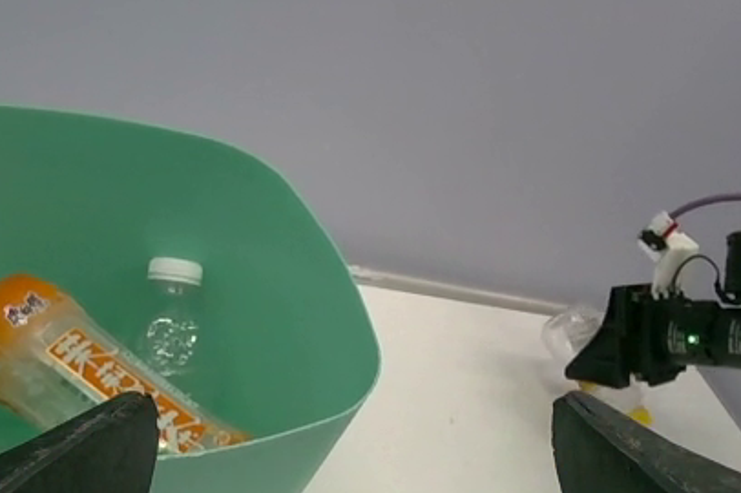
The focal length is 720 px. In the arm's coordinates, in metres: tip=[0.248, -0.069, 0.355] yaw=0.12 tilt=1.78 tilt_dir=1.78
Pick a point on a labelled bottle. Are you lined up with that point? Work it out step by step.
Labelled bottle: pixel (26, 349)
Going straight down, the gripper lands: below the image
Gap right in the image: about -0.105 m
Gap up in the image: about 0.143 m
Image right, in the arm's axes = (cos(yaw), sin(yaw)) = (cos(0.12), sin(0.12)) = (0.993, 0.120)
Image up, in the arm's axes = (-sin(yaw), cos(yaw)) = (-0.120, 0.993)
Move = gap right * image right + gap up * image up = -0.105 * (0.993, 0.120) + 0.143 * (-0.120, 0.993) = (-0.121, 0.129) m
Goal = tip + move = (0.248, -0.069) + (-0.121, 0.129) = (0.127, 0.060) m
Distance to move = sqrt((-0.121)^2 + 0.129^2) = 0.177 m
Lined up (within 0.02 m)? 0.177 >= 0.02, so no
